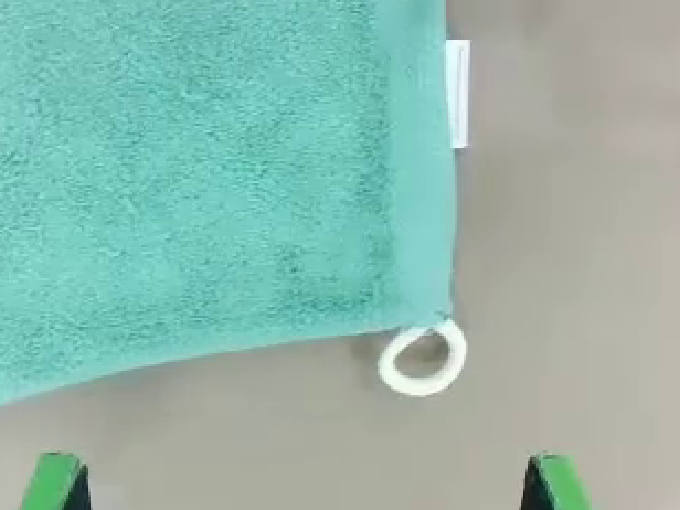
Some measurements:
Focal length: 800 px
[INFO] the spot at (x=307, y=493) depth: 26cm.
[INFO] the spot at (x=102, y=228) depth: 21cm.
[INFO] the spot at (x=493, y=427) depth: 27cm.
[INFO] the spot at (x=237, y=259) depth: 22cm.
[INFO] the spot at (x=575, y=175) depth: 24cm.
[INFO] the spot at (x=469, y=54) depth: 22cm.
